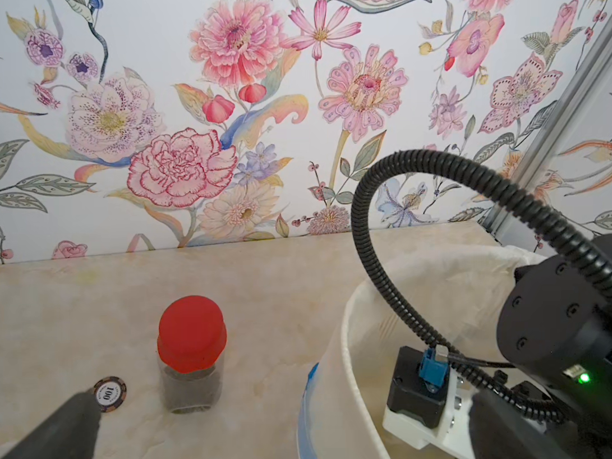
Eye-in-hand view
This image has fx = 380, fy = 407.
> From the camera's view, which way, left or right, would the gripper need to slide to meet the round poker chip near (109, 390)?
left
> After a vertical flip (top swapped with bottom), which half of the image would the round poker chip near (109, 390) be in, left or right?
left
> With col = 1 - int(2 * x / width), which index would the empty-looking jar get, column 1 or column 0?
column 1
